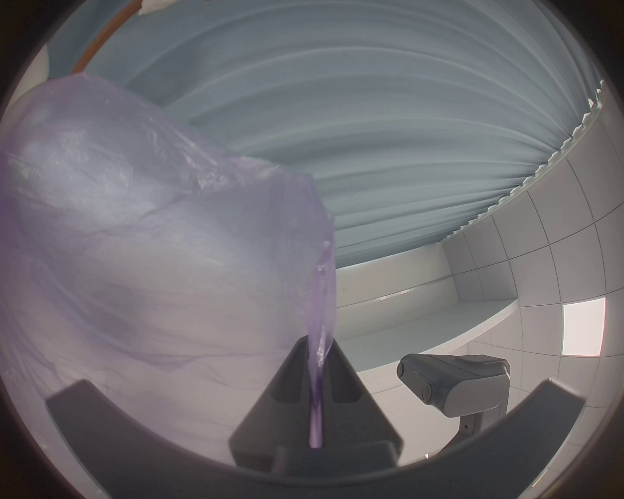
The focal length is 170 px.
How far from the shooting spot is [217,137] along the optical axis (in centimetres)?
34.0
